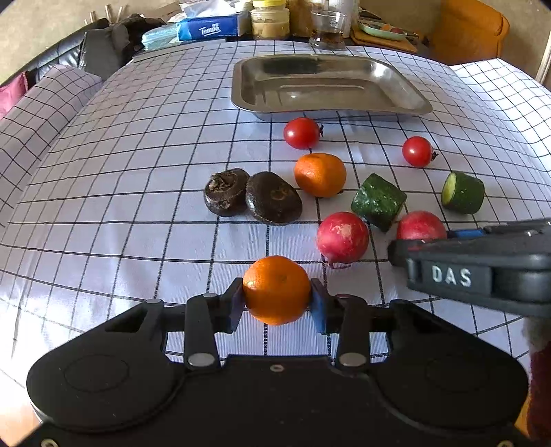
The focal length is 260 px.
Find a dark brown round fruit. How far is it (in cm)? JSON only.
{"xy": [272, 200], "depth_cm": 18.5}
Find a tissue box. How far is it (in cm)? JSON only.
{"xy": [198, 28], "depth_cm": 45.8}
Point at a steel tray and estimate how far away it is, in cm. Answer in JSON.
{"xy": [280, 87], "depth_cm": 33.8}
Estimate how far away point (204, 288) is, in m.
0.175
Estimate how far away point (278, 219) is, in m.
0.185
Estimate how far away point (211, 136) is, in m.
0.273
